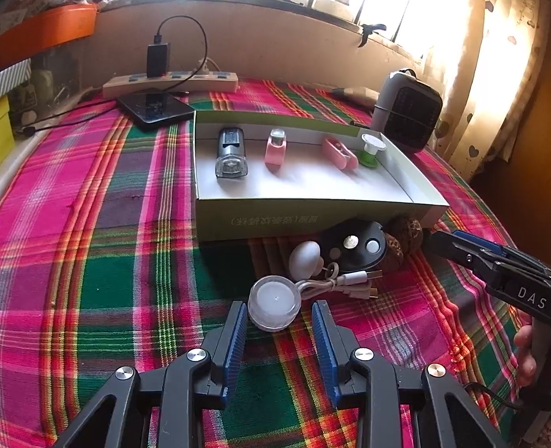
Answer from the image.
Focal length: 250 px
(1) Checking: how far is the shallow green-sided box at (311, 218) from my camera right now in inches?
Solution: 6.5
(2) what depth is the plaid tablecloth at (92, 222) at
Measure in inches.
Solution: 5.7
(3) What distance separates the spot at pixel (304, 191) from the camera in inches?
Solution: 8.6
